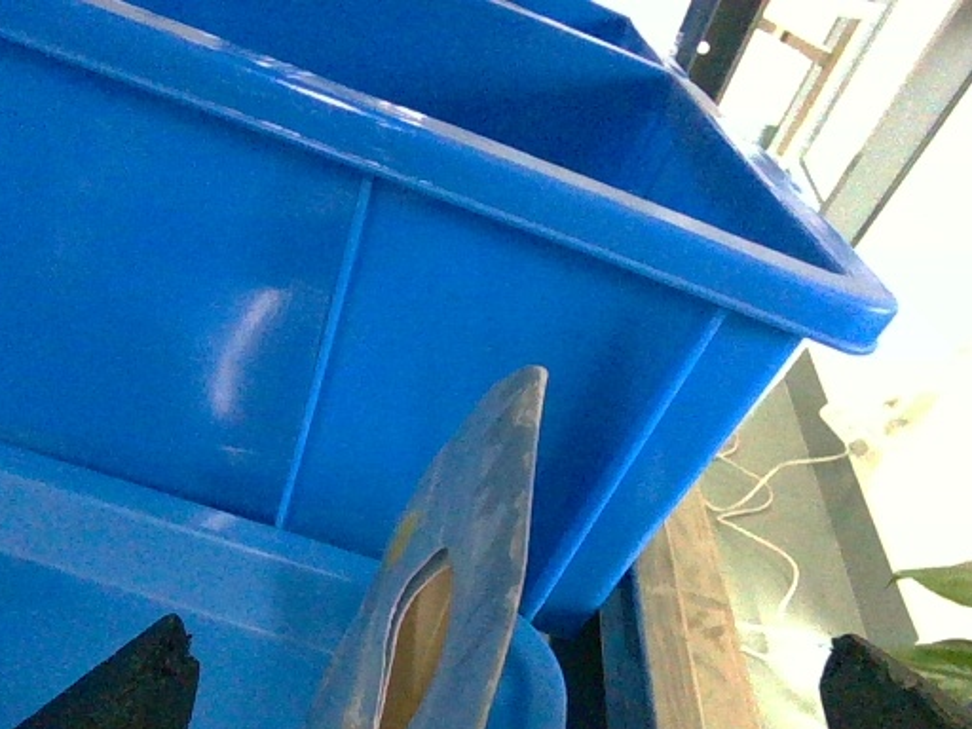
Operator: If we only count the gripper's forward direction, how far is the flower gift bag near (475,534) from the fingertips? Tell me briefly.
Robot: About 0.014 m along the axis.
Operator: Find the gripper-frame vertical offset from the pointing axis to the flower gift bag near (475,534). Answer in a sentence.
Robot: Go 0.008 m up.
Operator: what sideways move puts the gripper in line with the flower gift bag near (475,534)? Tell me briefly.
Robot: Roughly 0.004 m to the left.
